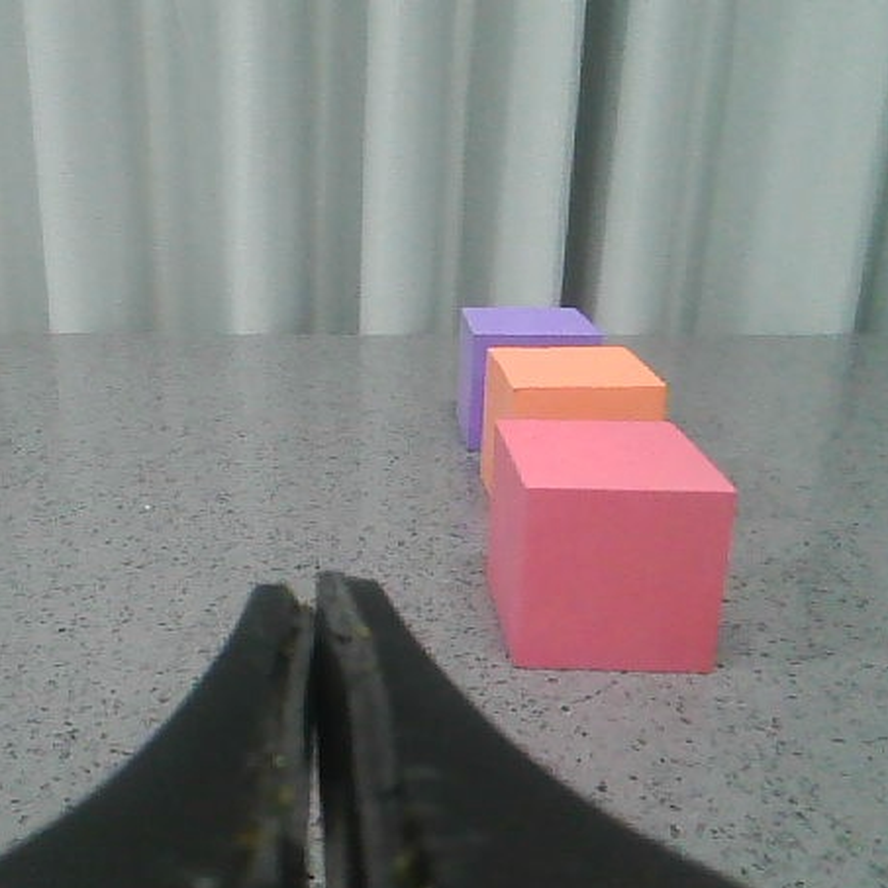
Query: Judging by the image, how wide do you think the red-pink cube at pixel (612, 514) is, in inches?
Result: 3.0 inches
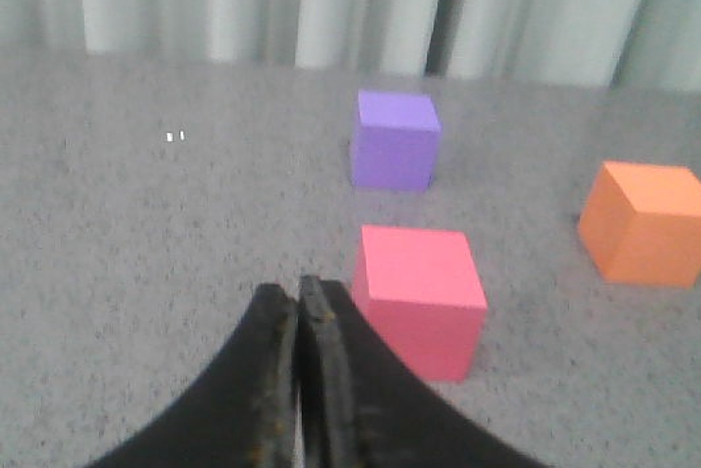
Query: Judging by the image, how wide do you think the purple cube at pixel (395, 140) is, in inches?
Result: 2.5 inches
